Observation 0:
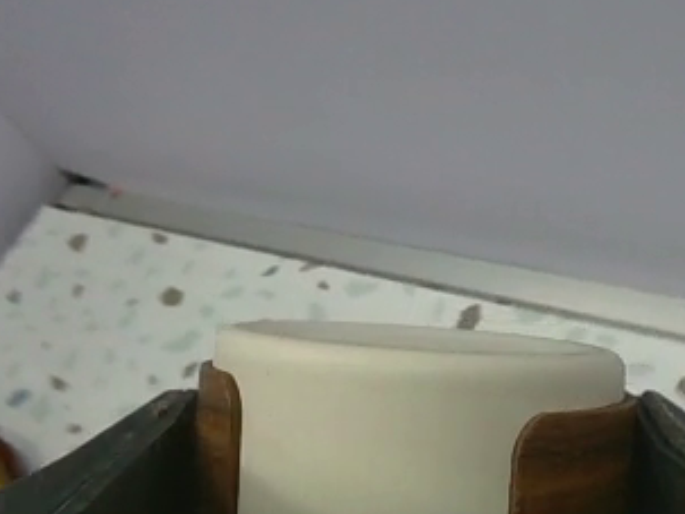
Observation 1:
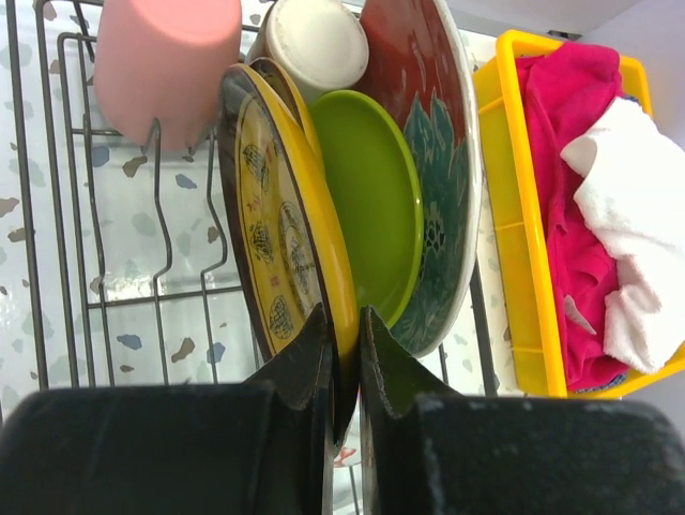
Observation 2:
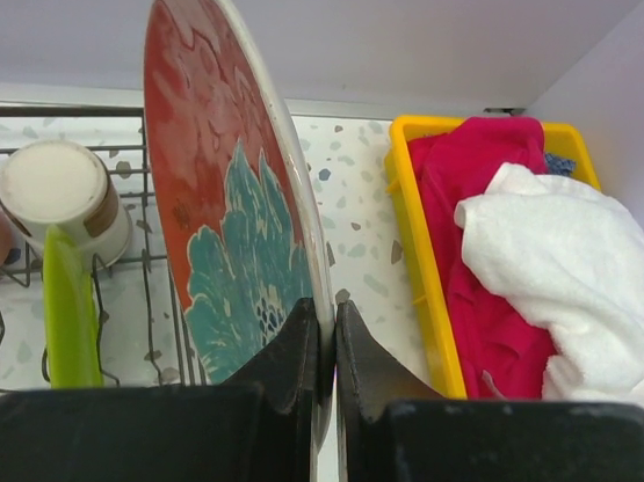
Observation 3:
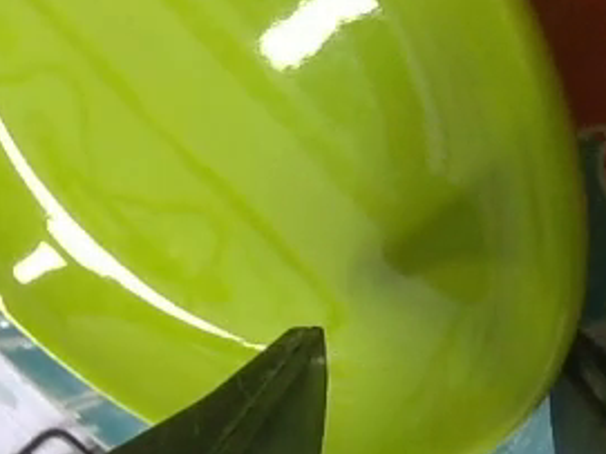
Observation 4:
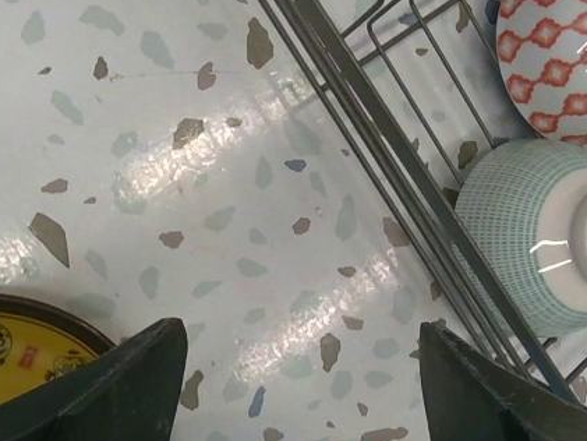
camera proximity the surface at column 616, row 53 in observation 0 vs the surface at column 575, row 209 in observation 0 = The surface at column 616, row 53 in observation 0.
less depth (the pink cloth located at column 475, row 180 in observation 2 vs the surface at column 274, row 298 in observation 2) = The surface at column 274, row 298 in observation 2.
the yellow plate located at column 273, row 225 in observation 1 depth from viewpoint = 20.4 cm.
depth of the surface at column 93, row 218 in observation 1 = 28.0 cm.
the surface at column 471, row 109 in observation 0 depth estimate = 42.9 cm.
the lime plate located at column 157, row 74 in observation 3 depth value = 16.3 cm.
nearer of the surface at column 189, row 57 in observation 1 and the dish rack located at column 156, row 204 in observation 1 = The surface at column 189, row 57 in observation 1.
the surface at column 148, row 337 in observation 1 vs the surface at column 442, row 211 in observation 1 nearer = The surface at column 442, row 211 in observation 1.
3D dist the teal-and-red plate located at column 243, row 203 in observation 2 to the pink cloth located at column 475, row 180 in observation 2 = 33.4 cm.
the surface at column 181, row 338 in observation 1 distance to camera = 29.7 cm.
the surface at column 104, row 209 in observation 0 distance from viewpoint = 69.6 cm.
